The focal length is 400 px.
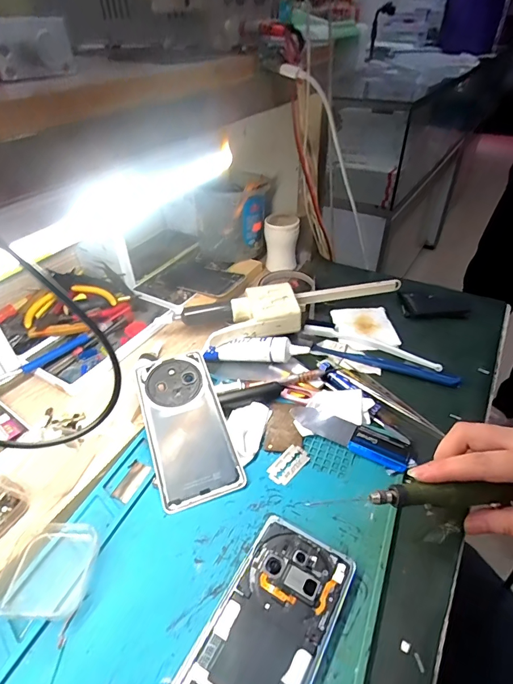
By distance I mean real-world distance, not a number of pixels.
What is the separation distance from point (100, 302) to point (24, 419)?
18.9 cm

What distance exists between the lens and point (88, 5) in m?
0.403

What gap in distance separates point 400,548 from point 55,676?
256 millimetres

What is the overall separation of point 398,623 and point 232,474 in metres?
0.164

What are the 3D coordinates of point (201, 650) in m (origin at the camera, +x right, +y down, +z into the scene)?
(-0.036, 0.201, 0.258)

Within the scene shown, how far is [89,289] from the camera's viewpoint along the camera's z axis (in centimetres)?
55.5

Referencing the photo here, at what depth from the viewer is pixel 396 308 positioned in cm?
55.5

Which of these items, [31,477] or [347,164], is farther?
[347,164]

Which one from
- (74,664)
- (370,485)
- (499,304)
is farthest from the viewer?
(499,304)

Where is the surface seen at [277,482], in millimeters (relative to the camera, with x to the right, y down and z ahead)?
(19, 127, 358)

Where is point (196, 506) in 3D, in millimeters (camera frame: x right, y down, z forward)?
(-51, 142, 341)

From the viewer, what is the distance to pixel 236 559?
30.8 cm

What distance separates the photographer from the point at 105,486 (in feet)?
1.176

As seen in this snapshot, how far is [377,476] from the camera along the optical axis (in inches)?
14.14

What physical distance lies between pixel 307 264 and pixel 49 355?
0.405 m

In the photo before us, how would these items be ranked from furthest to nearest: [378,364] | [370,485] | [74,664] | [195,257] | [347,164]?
[347,164]
[195,257]
[378,364]
[370,485]
[74,664]

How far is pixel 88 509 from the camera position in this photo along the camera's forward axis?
0.340m

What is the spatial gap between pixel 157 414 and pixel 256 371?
0.414 feet

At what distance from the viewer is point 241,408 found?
41.3 centimetres

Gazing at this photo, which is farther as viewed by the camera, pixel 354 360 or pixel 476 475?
pixel 354 360

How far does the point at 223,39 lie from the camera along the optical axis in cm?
37.5

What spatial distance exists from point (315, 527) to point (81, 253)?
1.655 ft

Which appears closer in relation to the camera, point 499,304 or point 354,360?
point 354,360
